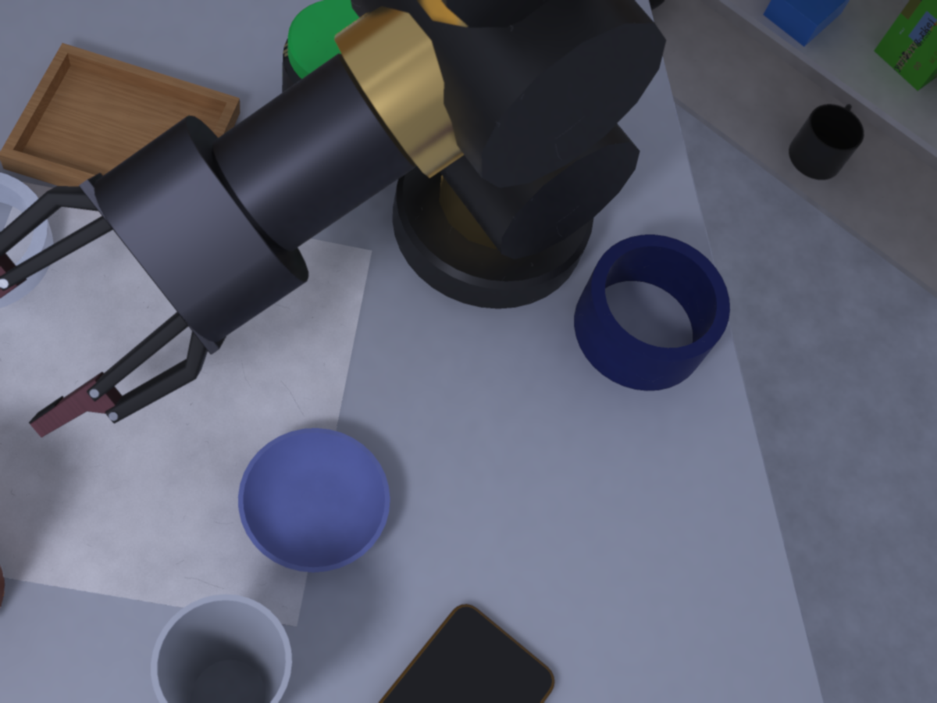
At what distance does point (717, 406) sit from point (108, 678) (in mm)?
421

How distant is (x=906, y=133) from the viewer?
5.273ft

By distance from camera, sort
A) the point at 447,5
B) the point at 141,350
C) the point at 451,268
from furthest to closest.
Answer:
the point at 451,268, the point at 141,350, the point at 447,5

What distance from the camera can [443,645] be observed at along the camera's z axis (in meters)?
0.663

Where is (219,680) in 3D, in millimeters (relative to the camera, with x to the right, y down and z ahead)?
(-140, 185, 639)

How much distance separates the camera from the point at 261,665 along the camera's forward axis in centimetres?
62.6

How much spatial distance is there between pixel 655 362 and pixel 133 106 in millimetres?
404

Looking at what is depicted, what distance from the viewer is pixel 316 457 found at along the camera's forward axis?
700 mm

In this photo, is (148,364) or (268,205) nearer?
(268,205)

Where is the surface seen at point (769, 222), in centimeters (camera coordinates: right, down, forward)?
(47.5, -20.4, 179.3)

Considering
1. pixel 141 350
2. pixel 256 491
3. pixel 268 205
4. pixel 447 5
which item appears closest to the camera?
pixel 447 5

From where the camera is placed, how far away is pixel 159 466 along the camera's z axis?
27.18 inches

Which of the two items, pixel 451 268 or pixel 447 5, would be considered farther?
pixel 451 268

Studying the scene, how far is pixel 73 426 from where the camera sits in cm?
69.3

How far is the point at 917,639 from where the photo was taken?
1526 mm

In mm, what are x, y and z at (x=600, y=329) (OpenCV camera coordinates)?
(85, -14, 736)

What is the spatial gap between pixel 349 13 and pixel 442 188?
129mm

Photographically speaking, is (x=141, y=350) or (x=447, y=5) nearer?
(x=447, y=5)

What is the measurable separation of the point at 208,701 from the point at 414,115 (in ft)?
1.138

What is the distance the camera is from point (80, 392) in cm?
57.6

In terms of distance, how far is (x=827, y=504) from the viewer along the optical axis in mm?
1592

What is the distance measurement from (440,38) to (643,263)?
323mm

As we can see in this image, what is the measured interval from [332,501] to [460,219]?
0.660 ft
